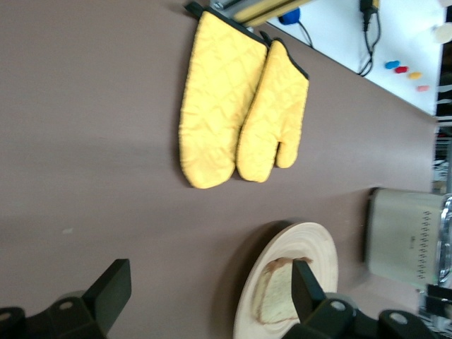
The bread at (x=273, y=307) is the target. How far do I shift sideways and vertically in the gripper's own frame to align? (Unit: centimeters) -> 9 centimeters to the right / 19 centimeters down
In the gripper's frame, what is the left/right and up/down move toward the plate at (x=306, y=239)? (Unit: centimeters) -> 16 centimeters to the right / 10 centimeters down
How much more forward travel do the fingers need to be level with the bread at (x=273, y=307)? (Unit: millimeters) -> 282 millimeters
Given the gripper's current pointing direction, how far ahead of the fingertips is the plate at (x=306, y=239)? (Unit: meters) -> 0.35 meters
